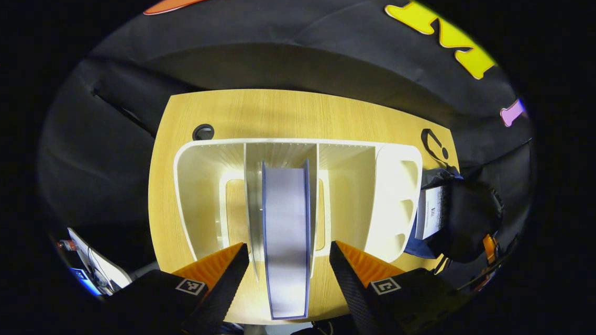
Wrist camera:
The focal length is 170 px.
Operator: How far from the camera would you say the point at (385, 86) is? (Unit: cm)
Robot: 34.9 cm.
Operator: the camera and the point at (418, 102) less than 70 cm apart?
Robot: Yes.
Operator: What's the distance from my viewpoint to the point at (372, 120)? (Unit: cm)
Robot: 43.9 cm.
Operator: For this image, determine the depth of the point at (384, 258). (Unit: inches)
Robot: 8.4 in.
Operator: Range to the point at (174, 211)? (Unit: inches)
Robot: 10.7 in.
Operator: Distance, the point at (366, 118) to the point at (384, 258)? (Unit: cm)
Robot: 40.6 cm.
